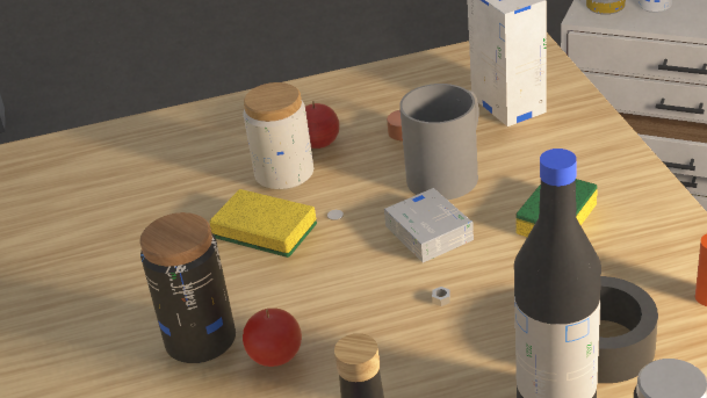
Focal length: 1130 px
**Which one is closer up, the bottle at [557, 311] or the mug at [440, 144]?**
the bottle

**Give the depth of the jar at [278, 136] relative to the camera.**
around 4.6 feet

**how far away is the sponge at [264, 223] from the camera in this shot**
around 4.5 feet

**Check whether the distance from the camera to pixel [157, 282] is below 9 feet. Write 1 for yes and 0 for no.**
1

**What's the camera depth reading for pixel [438, 120]?**
around 4.7 feet

**Pixel [195, 366] or pixel [303, 183]: which one is nearer the camera?**
pixel [195, 366]

